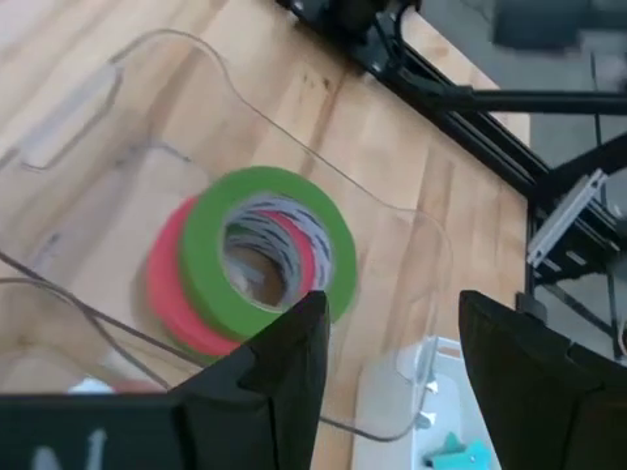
sideways move to the green tape roll at pixel <231, 313>: Left by 84mm.
EE-frame vertical error the green tape roll at pixel <231, 313>: Down by 70mm.
depth at the green tape roll at pixel <231, 313>: 246mm.
